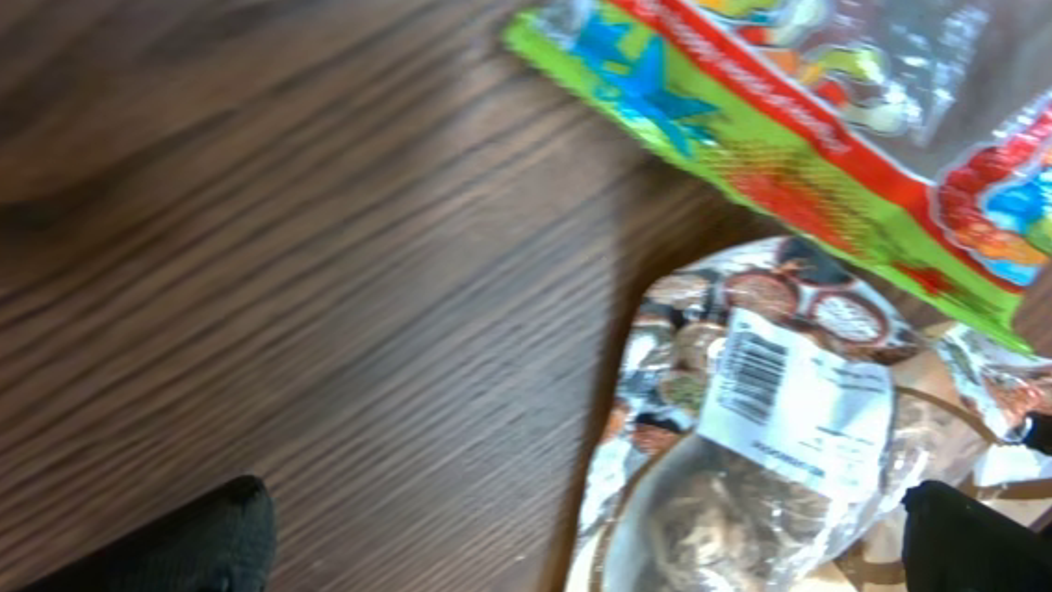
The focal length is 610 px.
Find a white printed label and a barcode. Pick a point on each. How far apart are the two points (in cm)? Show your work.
White printed label: at (796, 411), depth ≈ 15.9 cm
Barcode: at (752, 368), depth ≈ 16.1 cm
Difference across the image ≈ 1.6 cm
Depth difference = 16.1 - 15.9 = 0.2 cm
Total distance = sqrt(difference across the image^2 + depth difference^2) = sqrt(1.6^2 + 0.2^2) = 1.6 cm
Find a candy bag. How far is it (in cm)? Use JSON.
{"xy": [921, 104], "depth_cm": 11.4}
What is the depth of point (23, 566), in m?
0.137
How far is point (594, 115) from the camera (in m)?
0.145
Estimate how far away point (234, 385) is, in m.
0.139
